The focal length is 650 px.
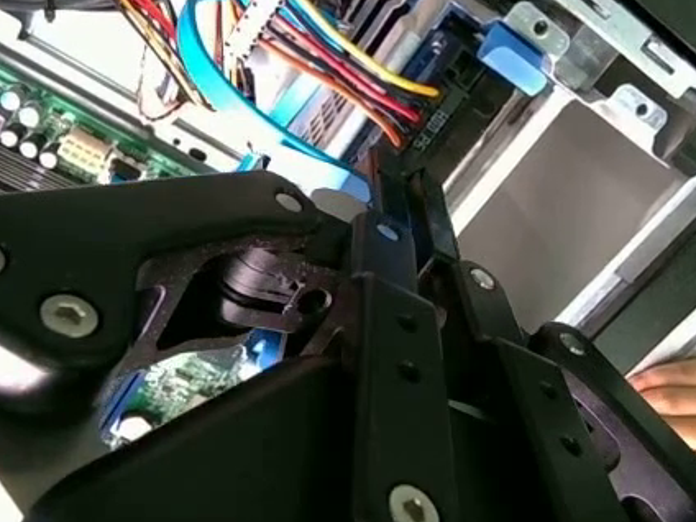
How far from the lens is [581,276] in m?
0.212

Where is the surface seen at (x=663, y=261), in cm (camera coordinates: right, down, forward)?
(8.4, 0.0, 17.1)

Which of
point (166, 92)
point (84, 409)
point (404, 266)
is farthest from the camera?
point (166, 92)

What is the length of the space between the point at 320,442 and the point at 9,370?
3.5cm

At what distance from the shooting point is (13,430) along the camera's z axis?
69 mm

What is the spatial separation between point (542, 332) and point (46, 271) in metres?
0.086

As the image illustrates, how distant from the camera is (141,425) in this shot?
383 mm

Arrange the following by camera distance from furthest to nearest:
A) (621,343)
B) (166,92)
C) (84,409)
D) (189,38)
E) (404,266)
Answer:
(166,92), (621,343), (189,38), (404,266), (84,409)

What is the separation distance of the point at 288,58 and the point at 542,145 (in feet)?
0.516

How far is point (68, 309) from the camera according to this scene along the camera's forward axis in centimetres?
7.1

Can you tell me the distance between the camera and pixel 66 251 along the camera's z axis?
77 millimetres

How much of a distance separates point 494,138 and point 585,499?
0.111 m

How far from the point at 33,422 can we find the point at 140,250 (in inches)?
0.95

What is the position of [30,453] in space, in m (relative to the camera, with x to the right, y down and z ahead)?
(-0.033, 0.020, 0.068)

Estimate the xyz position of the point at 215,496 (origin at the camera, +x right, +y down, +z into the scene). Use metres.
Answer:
(-0.013, 0.024, 0.066)

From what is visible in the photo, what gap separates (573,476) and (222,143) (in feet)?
0.869

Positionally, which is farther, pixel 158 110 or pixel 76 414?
pixel 158 110

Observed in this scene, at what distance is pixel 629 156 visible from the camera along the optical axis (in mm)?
214

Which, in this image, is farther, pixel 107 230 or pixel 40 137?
pixel 40 137

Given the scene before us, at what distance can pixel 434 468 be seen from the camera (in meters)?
0.072

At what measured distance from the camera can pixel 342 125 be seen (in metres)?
0.174

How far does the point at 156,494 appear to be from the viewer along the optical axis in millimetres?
63

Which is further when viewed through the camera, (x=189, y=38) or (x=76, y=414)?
(x=189, y=38)
